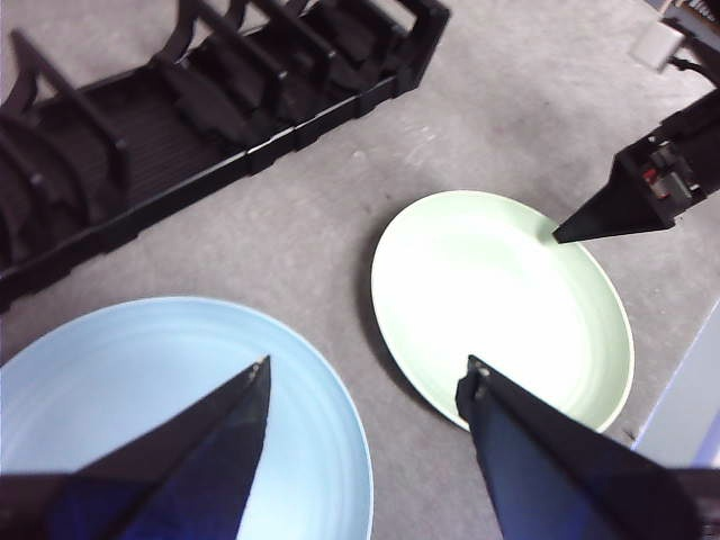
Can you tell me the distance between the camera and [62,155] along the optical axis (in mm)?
312

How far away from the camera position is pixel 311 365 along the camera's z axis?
0.307 m

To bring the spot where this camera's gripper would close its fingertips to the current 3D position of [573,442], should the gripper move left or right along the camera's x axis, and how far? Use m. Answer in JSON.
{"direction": "right", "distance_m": 0.034}

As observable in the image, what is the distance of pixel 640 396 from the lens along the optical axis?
1.245 feet

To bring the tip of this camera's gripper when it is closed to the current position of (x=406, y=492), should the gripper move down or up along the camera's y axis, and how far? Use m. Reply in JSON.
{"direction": "down", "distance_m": 0.102}

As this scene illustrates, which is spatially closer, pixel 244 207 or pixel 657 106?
pixel 244 207

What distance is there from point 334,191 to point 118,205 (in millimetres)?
155

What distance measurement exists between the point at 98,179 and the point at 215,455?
0.290 metres

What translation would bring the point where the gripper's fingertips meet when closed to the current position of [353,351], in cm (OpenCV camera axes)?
(-1.0, 2.6, 20.3)

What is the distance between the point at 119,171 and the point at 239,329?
115 mm

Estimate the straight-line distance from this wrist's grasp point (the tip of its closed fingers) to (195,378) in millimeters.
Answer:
196

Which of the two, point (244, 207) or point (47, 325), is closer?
point (47, 325)

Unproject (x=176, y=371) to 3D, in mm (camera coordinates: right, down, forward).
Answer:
(-111, 58, 296)

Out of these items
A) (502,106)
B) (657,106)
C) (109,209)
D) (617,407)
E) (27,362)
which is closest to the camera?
(27,362)

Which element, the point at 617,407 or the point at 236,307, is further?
the point at 617,407

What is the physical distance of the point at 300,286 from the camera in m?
0.351

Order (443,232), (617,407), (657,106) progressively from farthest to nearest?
(657,106)
(443,232)
(617,407)

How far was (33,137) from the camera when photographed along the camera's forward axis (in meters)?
0.317

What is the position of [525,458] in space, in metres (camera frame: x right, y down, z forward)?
(0.029, 0.035, 0.095)

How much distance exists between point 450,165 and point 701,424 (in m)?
0.281

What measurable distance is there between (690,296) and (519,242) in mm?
166

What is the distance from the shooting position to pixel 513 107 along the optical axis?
519 mm

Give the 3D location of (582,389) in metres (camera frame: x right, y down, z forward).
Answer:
(0.153, 0.085, 0.367)

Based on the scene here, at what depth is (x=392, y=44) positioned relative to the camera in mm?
448

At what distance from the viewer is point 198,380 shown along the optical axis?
29.7 cm

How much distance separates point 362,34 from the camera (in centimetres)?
45.4

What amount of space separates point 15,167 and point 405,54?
1.046 feet
